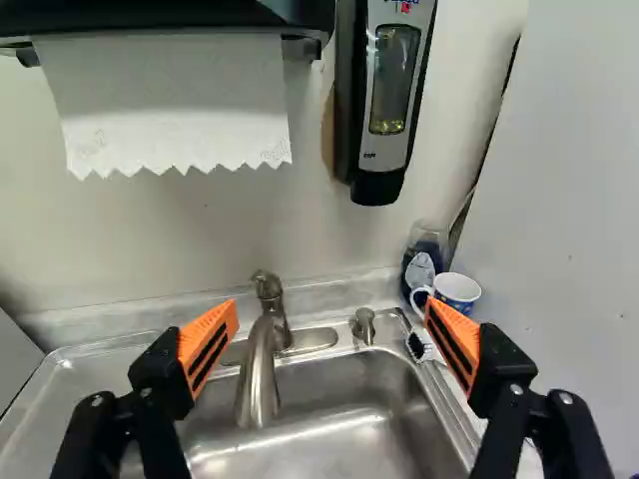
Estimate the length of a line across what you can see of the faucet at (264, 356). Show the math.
Actual size ≈ 23.2 cm
Endpoints: (255, 427), (276, 277)
Size in the image = sqrt((276 - 255)^2 + (427 - 277)^2) = 151 px
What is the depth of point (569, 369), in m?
0.327
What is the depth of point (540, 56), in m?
0.325
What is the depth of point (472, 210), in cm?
48.7
